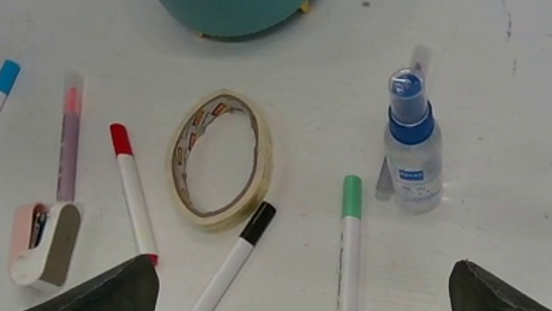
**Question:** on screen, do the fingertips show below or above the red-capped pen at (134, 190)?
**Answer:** below

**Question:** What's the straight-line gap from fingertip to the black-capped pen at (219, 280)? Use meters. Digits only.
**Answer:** 0.233

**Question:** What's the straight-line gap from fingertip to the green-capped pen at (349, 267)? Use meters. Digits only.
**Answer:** 0.209

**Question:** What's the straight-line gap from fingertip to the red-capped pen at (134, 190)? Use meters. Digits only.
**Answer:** 0.296

